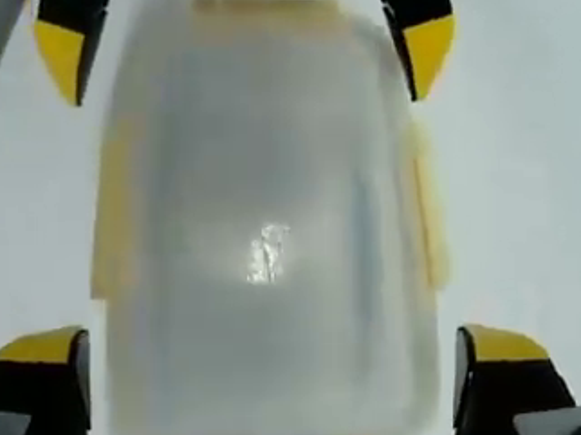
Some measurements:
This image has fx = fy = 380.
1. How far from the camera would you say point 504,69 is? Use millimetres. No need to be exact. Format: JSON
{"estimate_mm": 244}
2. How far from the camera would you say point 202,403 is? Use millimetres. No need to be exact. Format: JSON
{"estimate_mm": 175}
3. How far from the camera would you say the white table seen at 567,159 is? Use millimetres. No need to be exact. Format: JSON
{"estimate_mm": 232}
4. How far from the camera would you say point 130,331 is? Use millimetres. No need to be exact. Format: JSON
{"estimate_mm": 179}
